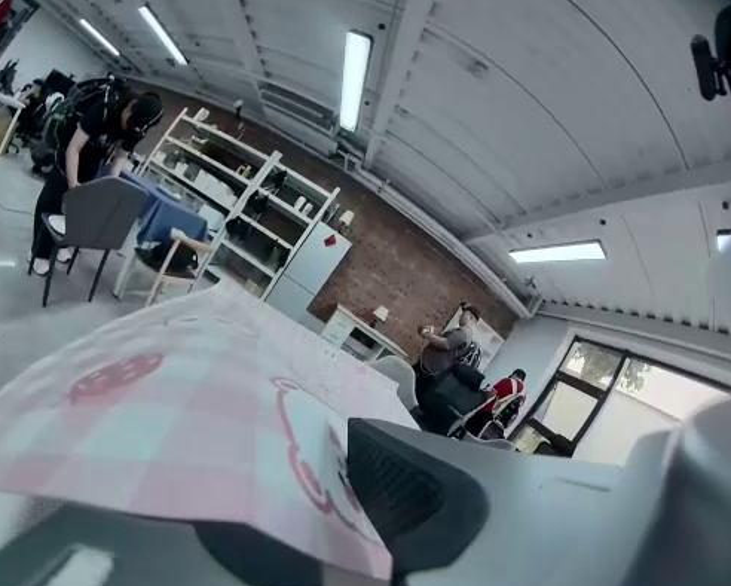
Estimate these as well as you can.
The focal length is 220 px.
> If I'm looking through this camera, how far away is the point at (488, 165)? I need it in cm. Spell it out.
two hundred seven centimetres
> how about the point at (489, 214), is it farther than 500 centimetres from the camera
Write 1 for yes and 0 for no.
0
> camera to the point at (401, 137) distance pls
I need it in cm. Spell it out.
two hundred forty-five centimetres
